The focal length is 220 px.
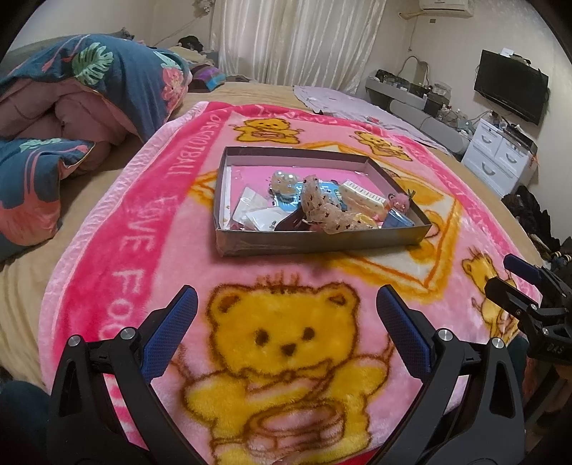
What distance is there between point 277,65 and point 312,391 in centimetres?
286.5

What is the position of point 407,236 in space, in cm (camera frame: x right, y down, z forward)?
(17.2, 1.2, 27.6)

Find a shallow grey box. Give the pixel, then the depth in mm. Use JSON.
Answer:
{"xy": [315, 241], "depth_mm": 240}

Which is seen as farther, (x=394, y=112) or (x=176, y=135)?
(x=394, y=112)

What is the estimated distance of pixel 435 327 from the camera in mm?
189

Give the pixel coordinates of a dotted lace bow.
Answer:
(322, 209)

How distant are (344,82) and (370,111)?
175.5cm

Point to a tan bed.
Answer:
[82, 200]

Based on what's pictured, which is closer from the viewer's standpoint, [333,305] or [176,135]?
[333,305]

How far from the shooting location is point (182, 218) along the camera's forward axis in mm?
271

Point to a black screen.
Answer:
(511, 86)

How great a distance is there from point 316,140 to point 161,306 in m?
0.53

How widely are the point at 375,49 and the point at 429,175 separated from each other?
9.230 ft

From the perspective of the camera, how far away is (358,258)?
0.26 meters

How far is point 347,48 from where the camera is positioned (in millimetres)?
2006

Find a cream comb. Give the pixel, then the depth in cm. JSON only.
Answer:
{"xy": [361, 195], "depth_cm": 30.5}

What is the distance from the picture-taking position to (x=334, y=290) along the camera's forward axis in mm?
220

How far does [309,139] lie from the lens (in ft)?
1.79

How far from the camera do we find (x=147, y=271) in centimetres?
20.0

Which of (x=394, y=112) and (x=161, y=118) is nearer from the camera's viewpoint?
(x=161, y=118)

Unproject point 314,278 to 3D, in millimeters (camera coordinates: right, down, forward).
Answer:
(31, 54, 229)

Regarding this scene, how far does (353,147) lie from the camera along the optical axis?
0.56m

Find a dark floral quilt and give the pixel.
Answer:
(89, 82)
